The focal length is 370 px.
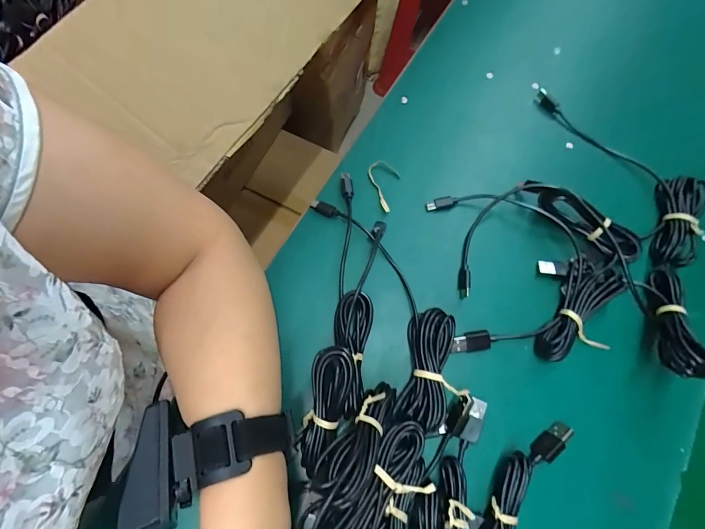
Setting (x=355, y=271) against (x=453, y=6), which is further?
(x=453, y=6)

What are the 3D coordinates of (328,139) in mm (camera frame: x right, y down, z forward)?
(-72, -372, 1100)

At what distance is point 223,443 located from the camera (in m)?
0.206

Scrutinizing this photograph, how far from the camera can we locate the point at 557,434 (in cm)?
26.8

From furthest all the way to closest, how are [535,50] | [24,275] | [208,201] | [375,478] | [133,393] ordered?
[535,50]
[133,393]
[208,201]
[375,478]
[24,275]

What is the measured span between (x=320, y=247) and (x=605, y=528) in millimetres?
296

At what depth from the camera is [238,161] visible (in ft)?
2.804

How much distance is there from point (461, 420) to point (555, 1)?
498 millimetres

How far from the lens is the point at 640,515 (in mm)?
261

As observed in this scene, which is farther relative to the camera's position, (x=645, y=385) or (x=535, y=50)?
(x=535, y=50)

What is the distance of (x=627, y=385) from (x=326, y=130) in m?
0.964

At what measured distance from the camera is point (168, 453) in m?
0.222

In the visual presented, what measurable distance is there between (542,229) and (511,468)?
196mm

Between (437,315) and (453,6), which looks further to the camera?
(453,6)

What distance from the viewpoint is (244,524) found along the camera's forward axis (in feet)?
0.653

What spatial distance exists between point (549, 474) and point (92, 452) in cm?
30.5

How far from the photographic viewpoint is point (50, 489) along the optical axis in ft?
0.575

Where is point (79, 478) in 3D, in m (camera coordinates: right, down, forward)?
(-0.141, 0.110, 0.188)

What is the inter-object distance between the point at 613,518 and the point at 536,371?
0.108 m

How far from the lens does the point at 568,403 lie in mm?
286

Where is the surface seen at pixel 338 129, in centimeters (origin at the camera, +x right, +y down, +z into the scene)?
(-4.9, -47.0, 129.0)

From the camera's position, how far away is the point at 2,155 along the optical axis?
0.506 ft

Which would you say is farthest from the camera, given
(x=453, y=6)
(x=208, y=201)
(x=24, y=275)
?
(x=453, y=6)
